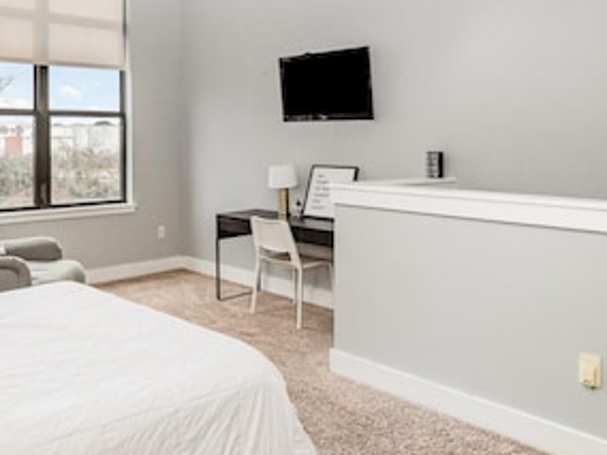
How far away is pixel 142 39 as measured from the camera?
5515mm

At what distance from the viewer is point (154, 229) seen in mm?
5855

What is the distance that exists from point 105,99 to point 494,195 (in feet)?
12.2

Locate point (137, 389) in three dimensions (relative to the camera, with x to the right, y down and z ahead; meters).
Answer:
(-0.46, 0.44, 1.71)

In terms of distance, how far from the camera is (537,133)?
154 inches

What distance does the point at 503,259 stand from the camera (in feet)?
9.88

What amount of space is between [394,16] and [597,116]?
4.70 feet

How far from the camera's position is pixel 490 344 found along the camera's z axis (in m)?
3.10

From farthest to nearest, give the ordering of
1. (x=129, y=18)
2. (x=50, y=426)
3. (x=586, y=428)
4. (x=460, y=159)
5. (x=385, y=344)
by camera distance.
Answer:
(x=129, y=18) > (x=460, y=159) > (x=385, y=344) > (x=586, y=428) > (x=50, y=426)

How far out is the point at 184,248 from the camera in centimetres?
612

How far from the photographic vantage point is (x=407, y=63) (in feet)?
14.4

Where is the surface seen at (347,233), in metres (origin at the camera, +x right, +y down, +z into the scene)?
(0.21, 0.02, 3.57)

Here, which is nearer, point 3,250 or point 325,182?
point 3,250

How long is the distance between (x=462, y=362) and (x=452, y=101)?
176cm

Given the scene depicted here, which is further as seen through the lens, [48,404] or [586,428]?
[586,428]

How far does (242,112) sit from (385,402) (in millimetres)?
2933

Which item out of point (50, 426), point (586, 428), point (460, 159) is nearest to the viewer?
point (50, 426)

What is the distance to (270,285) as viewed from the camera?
537 cm

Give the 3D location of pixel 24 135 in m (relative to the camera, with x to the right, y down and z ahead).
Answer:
(-2.35, -0.76, 4.84)

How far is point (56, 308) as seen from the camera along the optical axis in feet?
7.88

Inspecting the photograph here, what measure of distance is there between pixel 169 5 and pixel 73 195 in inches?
81.9

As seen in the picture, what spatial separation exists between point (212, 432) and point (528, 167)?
283 cm

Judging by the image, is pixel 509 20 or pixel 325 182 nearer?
pixel 509 20
